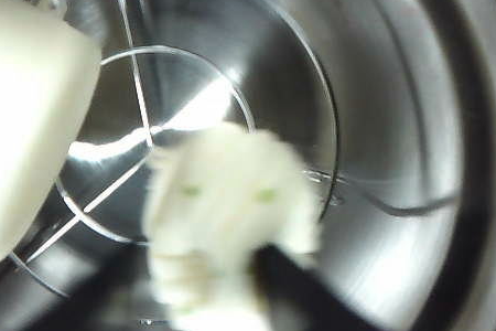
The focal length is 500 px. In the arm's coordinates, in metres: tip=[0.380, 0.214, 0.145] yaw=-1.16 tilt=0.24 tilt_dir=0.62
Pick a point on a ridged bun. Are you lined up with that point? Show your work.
Ridged bun: at (228, 235)
Spot straight below the gripper: (202, 252)
Offset right in the image ≈ 0.006 m
Offset up in the image ≈ 0.009 m
Image right, in the arm's axes = (cos(yaw), sin(yaw)) = (cos(-1.16), sin(-1.16)) = (0.399, -0.917)
Image up, in the arm's axes = (-sin(yaw), cos(yaw)) = (0.917, 0.399)
Move = offset right × image right + offset up × image up = 0.006 × (0.399, -0.917) + 0.009 × (0.917, 0.399) = (0.011, -0.002) m
Target = tip + move = (0.380, 0.214) + (0.011, -0.002) = (0.391, 0.212) m
Length of the move = √(0.011² + (-0.002)²) = 0.011 m
Lined up (within 0.02 m)? 0.011 < 0.02, so yes
